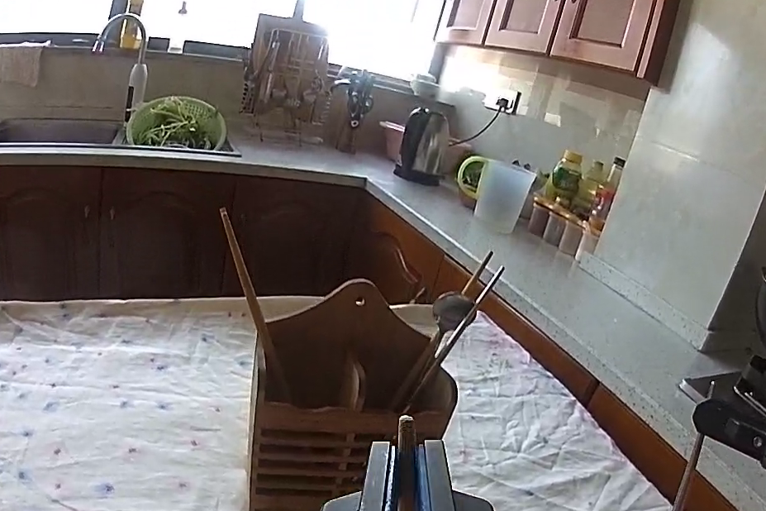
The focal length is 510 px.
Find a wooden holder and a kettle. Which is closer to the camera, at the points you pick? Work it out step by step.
Wooden holder: pixel (308, 446), depth: about 36.0 cm
Kettle: pixel (427, 129), depth: about 145.5 cm
Compare the depths: 36.0 < 145.5
Closer to the camera: wooden holder
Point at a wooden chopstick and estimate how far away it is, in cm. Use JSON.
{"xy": [249, 289], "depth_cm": 35.5}
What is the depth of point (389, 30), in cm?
187.7
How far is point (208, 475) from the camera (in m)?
0.405
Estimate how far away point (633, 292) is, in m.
1.005
